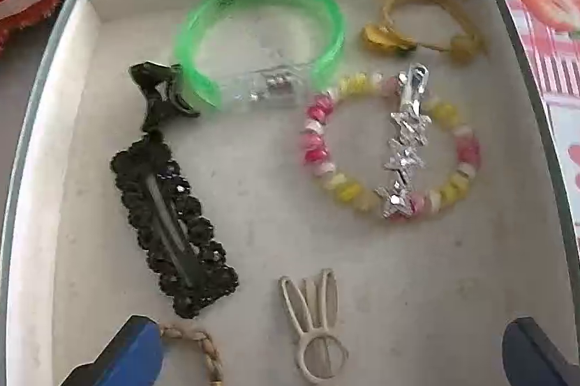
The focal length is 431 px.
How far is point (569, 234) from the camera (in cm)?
13.5
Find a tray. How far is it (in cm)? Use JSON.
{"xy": [551, 169], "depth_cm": 14.4}
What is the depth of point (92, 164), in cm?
17.5
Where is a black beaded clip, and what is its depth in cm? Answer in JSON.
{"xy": [174, 224], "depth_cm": 15.6}
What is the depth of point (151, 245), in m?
0.154
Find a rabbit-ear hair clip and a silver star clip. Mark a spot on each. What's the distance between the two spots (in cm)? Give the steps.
Rabbit-ear hair clip: at (317, 347), depth ≈ 14.9 cm
Silver star clip: at (407, 133), depth ≈ 16.1 cm
Gap in the image plane ≈ 8.5 cm
Depth gap = 16.1 - 14.9 = 1.2 cm
Distance = sqrt(gap in the image plane^2 + depth gap^2) = sqrt(8.5^2 + 1.2^2) = 8.6 cm
